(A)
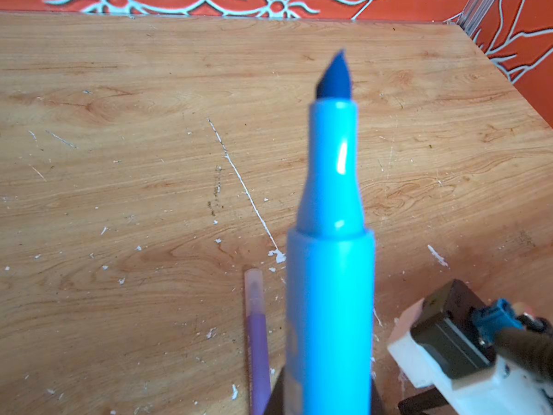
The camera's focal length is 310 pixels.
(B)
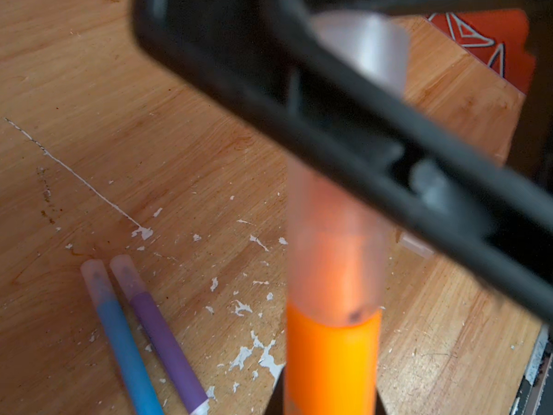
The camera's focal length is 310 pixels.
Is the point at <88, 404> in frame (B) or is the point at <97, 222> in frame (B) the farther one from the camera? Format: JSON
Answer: {"value": "point at <97, 222> in frame (B)"}
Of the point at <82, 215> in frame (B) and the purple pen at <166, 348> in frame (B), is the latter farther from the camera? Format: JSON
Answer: {"value": false}
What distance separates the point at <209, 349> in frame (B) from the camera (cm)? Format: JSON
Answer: {"value_cm": 26.4}
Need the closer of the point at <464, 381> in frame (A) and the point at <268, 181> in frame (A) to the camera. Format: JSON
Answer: {"value": "point at <464, 381> in frame (A)"}
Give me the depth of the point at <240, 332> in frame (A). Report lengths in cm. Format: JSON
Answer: {"value_cm": 26.0}
